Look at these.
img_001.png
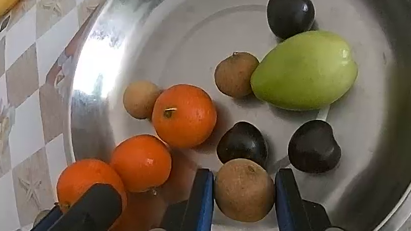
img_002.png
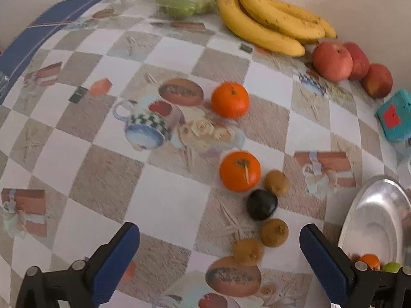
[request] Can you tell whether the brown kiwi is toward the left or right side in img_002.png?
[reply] right
